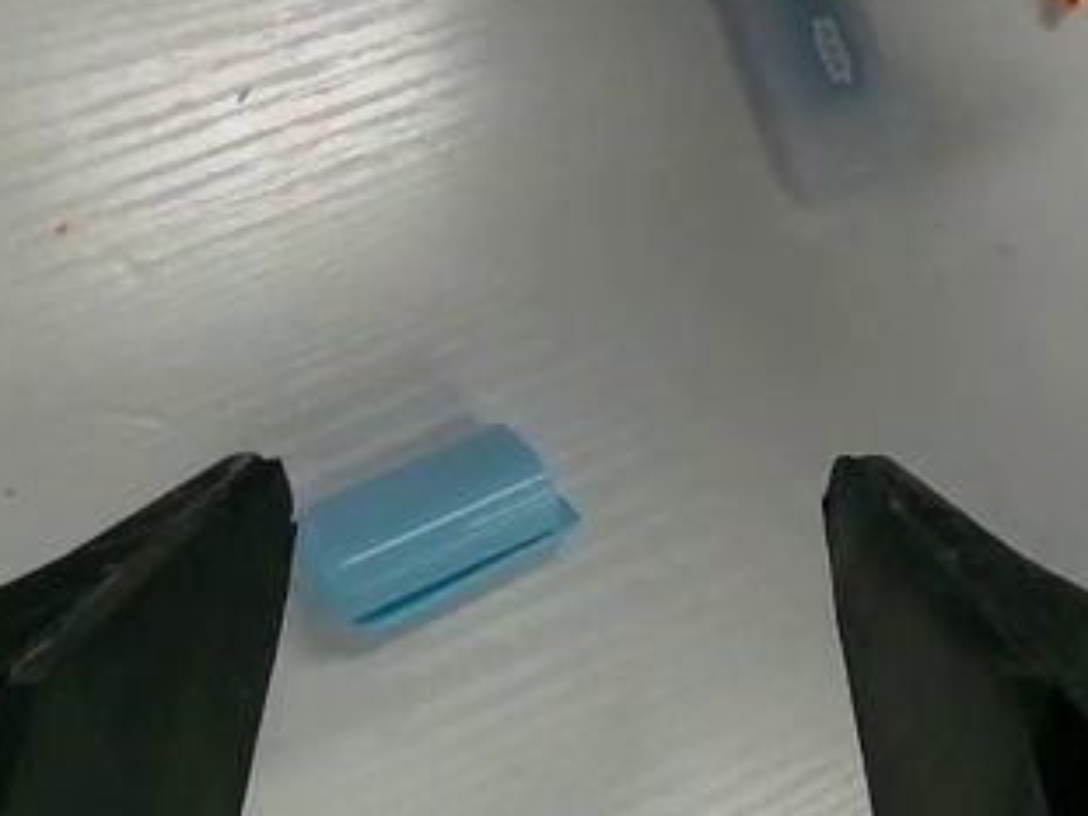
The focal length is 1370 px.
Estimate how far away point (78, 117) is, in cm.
22.1
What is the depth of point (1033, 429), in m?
0.266
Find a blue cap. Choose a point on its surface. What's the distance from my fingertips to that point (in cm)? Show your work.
Where the fingertips would meet: pixel (554, 481), depth ~ 14.9 cm
Blue cap: pixel (407, 541), depth ~ 20.9 cm
Ahead = object depth - fingertip depth = 20.9 - 14.9 = 6.0 cm
Right of the fingertips ~ -2.5 cm
Down from the fingertips ~ 1.6 cm
Total distance = sqrt(ahead**2 + right**2 + down**2) = sqrt(6.0**2 + (-2.5)**2 + 1.6**2) = 6.7 cm
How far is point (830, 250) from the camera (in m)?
0.259
